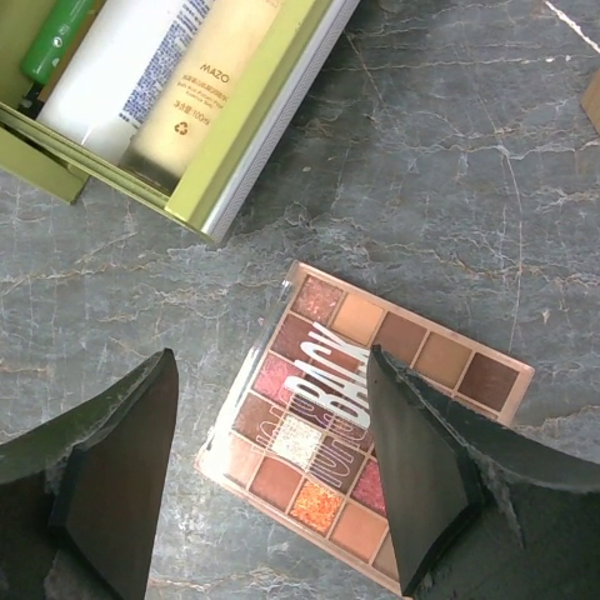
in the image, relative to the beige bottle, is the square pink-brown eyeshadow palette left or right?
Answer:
right
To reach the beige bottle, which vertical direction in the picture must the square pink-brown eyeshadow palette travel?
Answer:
up
